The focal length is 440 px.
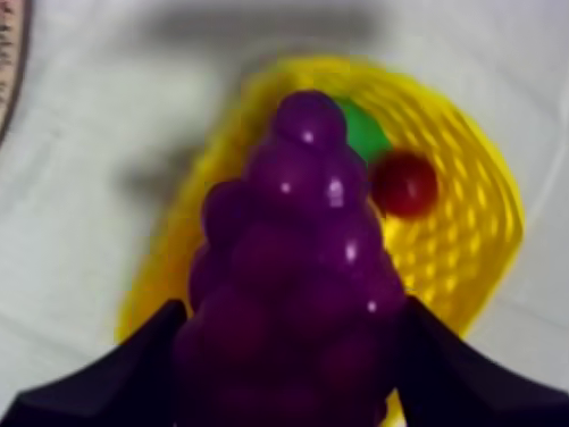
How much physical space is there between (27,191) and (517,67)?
15.35 inches

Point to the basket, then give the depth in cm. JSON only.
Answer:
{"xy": [459, 250], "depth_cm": 27.2}

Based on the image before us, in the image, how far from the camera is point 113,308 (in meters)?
0.309

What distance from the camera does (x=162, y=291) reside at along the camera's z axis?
213 millimetres

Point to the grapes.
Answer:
(295, 274)

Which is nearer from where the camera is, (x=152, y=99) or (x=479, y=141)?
(x=479, y=141)

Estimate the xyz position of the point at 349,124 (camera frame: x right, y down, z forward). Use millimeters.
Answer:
(37, -51, 249)

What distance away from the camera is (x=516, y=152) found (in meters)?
0.326

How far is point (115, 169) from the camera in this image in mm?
287

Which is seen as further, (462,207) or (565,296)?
(565,296)

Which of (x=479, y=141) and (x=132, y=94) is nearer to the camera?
(x=479, y=141)

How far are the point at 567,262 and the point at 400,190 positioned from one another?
0.733 ft

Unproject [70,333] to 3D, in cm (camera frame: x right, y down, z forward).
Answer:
(-16.8, 9.3, 30.8)

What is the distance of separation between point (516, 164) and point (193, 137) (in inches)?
10.07

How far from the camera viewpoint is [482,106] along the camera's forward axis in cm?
31.3

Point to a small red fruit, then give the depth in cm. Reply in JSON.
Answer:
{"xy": [404, 184], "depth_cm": 27.5}

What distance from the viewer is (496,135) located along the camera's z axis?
320 mm

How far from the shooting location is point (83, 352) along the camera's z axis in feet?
1.027

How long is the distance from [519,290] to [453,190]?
15.3 cm

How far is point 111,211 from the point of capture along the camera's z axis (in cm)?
29.3
